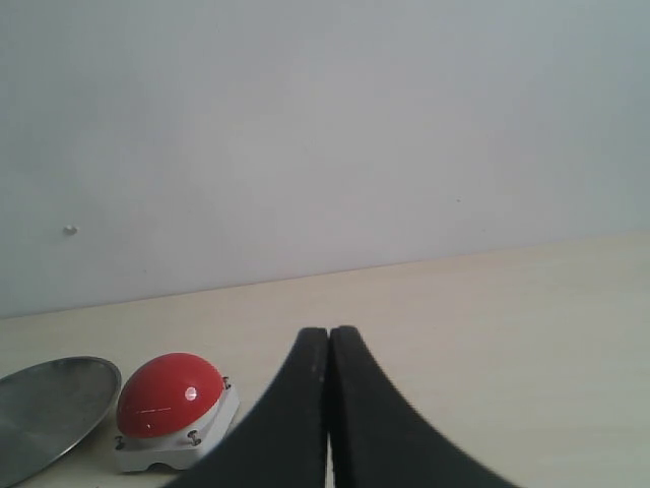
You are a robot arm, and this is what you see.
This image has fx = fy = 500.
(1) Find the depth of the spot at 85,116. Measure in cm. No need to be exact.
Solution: approx. 64 centimetres
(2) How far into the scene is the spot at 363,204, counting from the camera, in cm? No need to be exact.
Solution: approx. 66 centimetres
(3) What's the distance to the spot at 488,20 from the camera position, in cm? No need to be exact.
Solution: approx. 56 centimetres
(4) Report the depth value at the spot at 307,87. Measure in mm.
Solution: approx. 604 millimetres
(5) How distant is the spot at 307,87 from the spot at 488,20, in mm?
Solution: approx. 215 millimetres
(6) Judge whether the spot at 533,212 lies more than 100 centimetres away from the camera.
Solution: no
